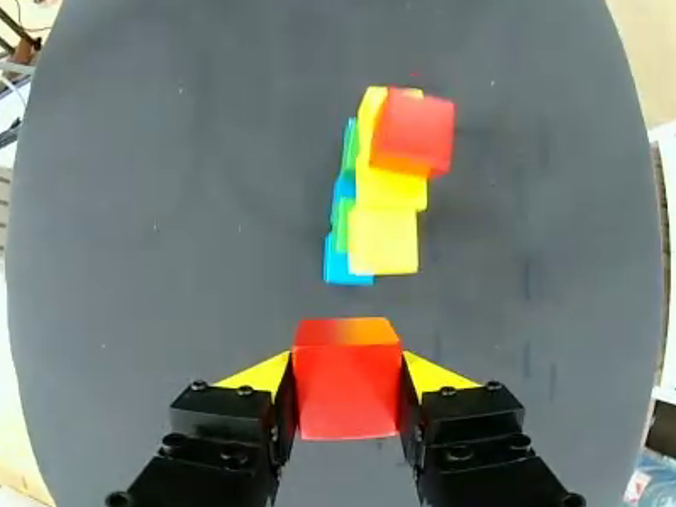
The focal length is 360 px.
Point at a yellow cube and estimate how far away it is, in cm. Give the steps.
Location: (380, 231)
Edge pixels: (349, 235), (415, 235)
Size in the image = 415 − 349 = 66 px
True size ≈ 3.1 cm
Depth = focal length × true size ÷ size in the image = 360 × 3.1 ÷ 66 = 16.9 cm
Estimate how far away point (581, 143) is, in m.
0.290
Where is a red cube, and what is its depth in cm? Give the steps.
Location: (414, 128)
Edge pixels: (375, 125), (453, 141)
Size in the image = √((453 − 375)² + (141 − 125)²) = 80 px
True size ≈ 3.3 cm
Depth = focal length × true size ÷ size in the image = 360 × 3.3 ÷ 80 = 14.8 cm
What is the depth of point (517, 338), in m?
0.263
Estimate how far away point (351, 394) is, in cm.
9.1
